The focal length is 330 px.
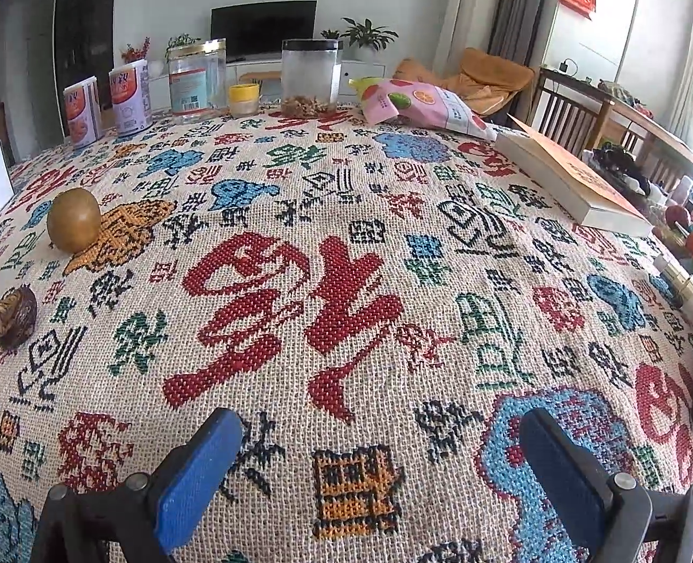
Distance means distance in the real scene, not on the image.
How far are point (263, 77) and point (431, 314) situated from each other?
8.683ft

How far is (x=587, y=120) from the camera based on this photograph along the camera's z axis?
1.327 metres

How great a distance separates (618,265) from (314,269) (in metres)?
0.270

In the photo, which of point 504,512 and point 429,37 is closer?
point 504,512

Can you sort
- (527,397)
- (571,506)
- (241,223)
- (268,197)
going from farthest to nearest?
(268,197) > (241,223) > (527,397) > (571,506)

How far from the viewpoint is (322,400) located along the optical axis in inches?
5.11

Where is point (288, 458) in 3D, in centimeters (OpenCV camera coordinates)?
(-2.3, 6.6, 11.0)

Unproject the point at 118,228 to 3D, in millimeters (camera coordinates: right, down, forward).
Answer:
(-180, -46, 213)

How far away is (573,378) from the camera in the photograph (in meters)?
0.138

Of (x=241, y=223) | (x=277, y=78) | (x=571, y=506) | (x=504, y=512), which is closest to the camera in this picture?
(x=571, y=506)

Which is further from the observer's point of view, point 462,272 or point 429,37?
point 429,37

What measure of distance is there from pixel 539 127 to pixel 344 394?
7.909ft

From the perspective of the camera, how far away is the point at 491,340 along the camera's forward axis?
15.4cm

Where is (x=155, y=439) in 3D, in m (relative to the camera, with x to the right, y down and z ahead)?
(-0.081, 0.062, 0.108)

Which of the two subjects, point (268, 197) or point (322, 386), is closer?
point (322, 386)

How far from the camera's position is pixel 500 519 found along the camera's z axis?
0.090m

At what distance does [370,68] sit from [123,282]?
2.789 metres

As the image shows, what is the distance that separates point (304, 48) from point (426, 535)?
49.0cm

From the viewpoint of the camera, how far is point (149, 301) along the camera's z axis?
164 mm

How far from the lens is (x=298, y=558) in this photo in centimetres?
8.1

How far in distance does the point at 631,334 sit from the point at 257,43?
3.025 metres

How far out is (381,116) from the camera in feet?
1.271

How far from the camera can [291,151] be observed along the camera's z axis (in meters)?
0.324
